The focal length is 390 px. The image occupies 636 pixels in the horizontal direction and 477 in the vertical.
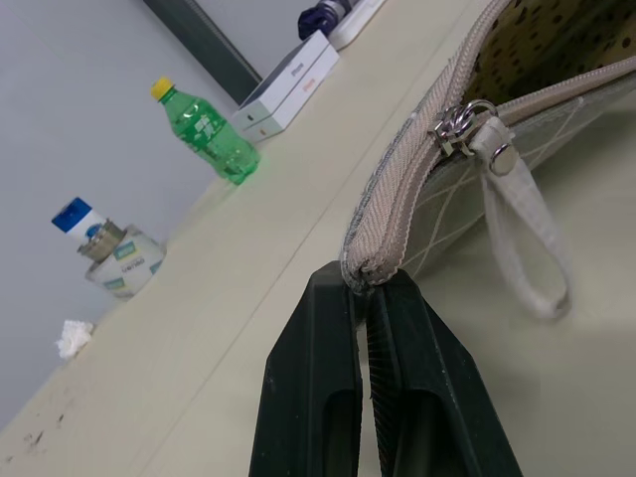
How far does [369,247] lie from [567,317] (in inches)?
3.50

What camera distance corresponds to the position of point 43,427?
0.41m

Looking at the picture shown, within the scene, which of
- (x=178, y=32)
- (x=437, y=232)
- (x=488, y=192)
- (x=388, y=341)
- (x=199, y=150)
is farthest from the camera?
(x=178, y=32)

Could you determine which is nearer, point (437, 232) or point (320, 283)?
point (320, 283)

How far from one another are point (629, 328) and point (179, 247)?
0.48m

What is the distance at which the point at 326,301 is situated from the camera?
0.07 m

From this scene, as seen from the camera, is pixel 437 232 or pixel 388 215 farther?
pixel 437 232

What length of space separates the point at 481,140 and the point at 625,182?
0.314ft

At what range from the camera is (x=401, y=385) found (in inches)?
2.38

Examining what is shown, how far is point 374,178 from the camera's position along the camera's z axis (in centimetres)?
8.4

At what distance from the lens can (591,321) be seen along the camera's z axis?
119 millimetres

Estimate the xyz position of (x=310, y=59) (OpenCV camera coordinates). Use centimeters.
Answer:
(-0.9, -26.1, 55.7)

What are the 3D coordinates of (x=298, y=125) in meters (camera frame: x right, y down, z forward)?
(-0.024, -0.149, 0.503)

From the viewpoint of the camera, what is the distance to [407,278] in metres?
0.08

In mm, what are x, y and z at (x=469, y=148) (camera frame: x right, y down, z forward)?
(34, -21, 87)

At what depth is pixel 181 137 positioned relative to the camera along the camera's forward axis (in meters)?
0.47

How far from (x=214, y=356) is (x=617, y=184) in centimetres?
24.4

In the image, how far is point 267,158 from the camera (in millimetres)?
499

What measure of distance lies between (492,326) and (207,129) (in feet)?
1.37

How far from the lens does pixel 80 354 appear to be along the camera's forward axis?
0.49 meters

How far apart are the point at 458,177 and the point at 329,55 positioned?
54.1 centimetres

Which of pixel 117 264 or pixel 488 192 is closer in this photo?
pixel 488 192

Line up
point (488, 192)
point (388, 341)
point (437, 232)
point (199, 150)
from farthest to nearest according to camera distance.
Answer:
point (199, 150)
point (437, 232)
point (488, 192)
point (388, 341)
